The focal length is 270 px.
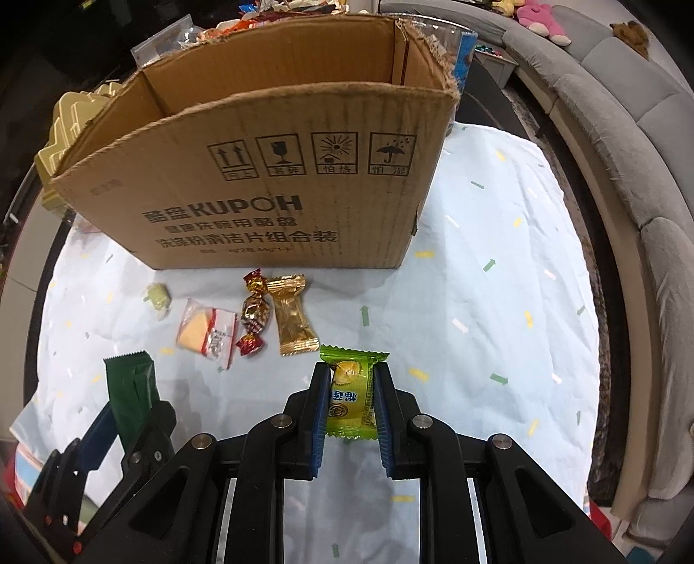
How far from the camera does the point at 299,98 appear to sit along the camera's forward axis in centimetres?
6.7

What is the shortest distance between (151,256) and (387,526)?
11.23 inches

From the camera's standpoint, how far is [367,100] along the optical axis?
0.07 m

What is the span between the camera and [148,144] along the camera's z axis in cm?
7.4

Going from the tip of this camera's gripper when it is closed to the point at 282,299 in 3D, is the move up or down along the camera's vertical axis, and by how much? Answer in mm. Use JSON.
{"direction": "up", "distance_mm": 36}

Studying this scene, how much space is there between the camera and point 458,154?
0.25m

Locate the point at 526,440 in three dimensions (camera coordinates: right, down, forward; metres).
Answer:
(0.140, 0.113, 0.158)

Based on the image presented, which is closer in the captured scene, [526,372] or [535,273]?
[526,372]

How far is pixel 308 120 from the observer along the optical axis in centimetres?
7.6

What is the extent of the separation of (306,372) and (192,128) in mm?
162

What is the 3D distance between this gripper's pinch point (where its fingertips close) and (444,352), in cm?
8.7

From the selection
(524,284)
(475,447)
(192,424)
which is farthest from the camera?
(524,284)

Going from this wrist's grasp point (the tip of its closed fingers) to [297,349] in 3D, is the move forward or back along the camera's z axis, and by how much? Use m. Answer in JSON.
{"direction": "forward", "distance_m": 0.057}

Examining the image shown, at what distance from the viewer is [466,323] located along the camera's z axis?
190 mm

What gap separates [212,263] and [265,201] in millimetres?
105

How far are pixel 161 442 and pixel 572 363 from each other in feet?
1.00

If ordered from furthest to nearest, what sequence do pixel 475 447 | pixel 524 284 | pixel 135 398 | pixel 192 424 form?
pixel 524 284, pixel 192 424, pixel 135 398, pixel 475 447

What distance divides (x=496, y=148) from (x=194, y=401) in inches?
16.02

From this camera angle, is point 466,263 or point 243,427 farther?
point 466,263

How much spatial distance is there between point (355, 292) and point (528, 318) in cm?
14.8

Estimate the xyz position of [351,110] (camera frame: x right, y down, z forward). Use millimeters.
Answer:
(0, -62, 73)

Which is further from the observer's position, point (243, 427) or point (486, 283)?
point (486, 283)

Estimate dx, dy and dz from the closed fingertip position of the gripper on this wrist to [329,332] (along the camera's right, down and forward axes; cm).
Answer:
(-1.6, -1.2, 6.2)

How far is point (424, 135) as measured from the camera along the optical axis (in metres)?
0.08

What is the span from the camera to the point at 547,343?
18.2 centimetres

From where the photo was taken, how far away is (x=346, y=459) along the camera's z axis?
0.534 feet

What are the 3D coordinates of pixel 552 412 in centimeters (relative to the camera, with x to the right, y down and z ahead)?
(17.0, 9.6, 16.3)
